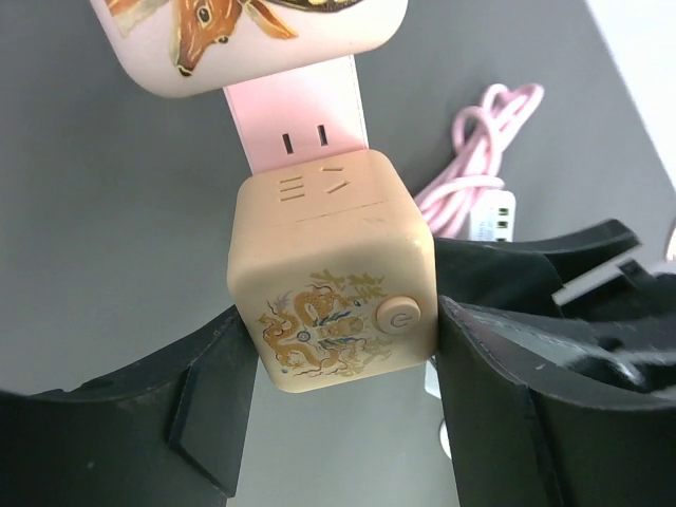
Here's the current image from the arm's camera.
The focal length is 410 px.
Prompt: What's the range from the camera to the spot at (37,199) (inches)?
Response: About 6.8 inches.

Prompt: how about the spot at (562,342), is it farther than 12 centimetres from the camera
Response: Yes.

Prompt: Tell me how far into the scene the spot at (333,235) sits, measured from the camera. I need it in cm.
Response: About 11.1 centimetres.

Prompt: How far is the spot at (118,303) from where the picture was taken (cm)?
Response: About 19.3 centimetres.

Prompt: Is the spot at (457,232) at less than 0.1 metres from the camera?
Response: No.

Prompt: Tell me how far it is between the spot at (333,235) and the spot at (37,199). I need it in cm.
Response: About 14.1 centimetres.

